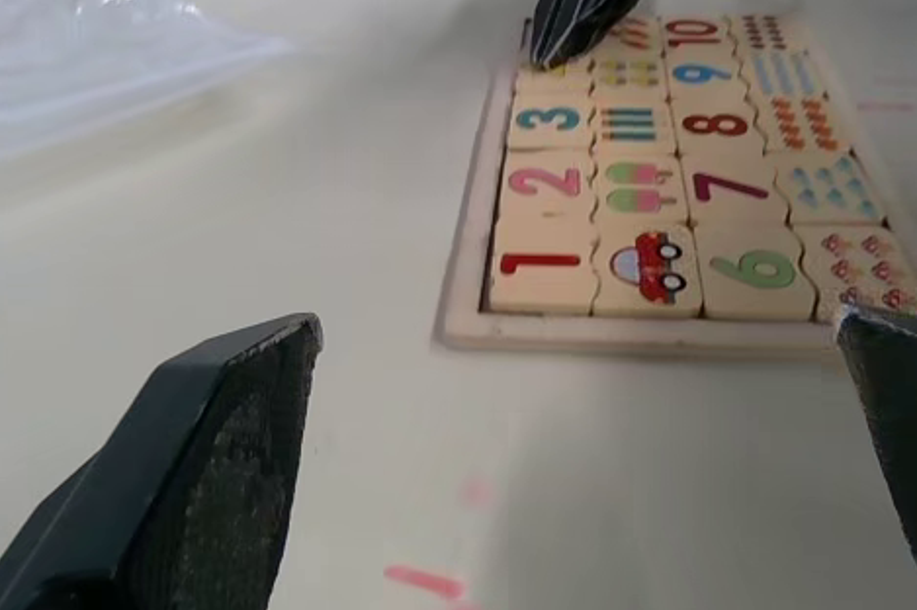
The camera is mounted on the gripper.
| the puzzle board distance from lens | 23.0 cm |
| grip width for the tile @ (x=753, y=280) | 2.7 cm |
